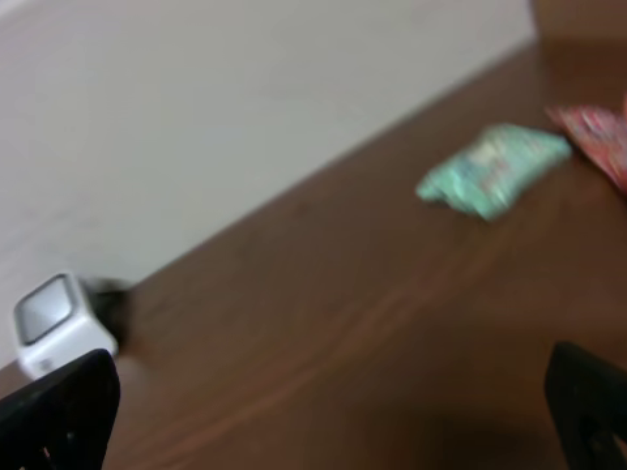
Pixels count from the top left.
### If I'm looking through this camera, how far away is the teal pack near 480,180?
about 394 mm

